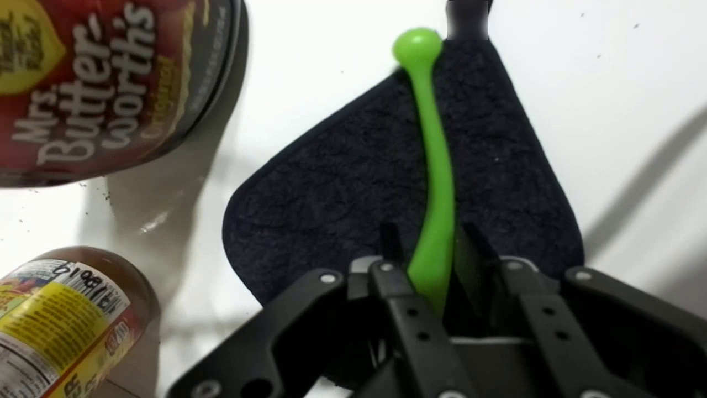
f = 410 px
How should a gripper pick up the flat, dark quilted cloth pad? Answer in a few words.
Pinch it by an edge
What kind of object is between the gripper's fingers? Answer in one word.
Utensil
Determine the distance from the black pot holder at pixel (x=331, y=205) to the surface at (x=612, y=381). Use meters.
The surface at (x=612, y=381) lies at a distance from the black pot holder at pixel (x=331, y=205) of about 0.141 m.
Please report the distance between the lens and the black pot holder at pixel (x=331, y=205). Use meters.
The distance between the camera and the black pot holder at pixel (x=331, y=205) comes out to 0.198 m.
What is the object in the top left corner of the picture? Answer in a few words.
Mrs. Butterworth's syrup bottle
